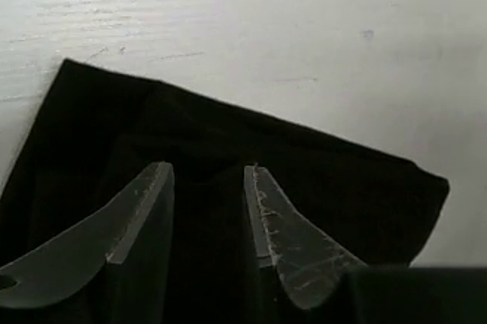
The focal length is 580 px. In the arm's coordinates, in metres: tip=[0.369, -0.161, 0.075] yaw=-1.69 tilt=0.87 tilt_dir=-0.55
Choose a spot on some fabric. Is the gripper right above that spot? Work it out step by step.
Fabric: pixel (105, 123)
Where the gripper would land: (138, 143)
Offset right in the picture ≈ -0.011 m
Offset up in the picture ≈ 0.008 m
Picture right, in the arm's axes = (cos(yaw), sin(yaw)) = (cos(-1.69), sin(-1.69)) = (-0.119, -0.993)
Picture up, in the arm's axes = (-sin(yaw), cos(yaw)) = (0.993, -0.119)
Move = offset right × picture right + offset up × picture up = -0.011 × (-0.119, -0.993) + 0.008 × (0.993, -0.119) = (0.009, 0.010) m
New position = tip + move = (0.369, -0.161) + (0.009, 0.010) = (0.378, -0.151) m
Distance to move = √(0.009² + 0.010²) = 0.013 m
Lined up (within 0.02 m)? 0.013 < 0.02, so yes
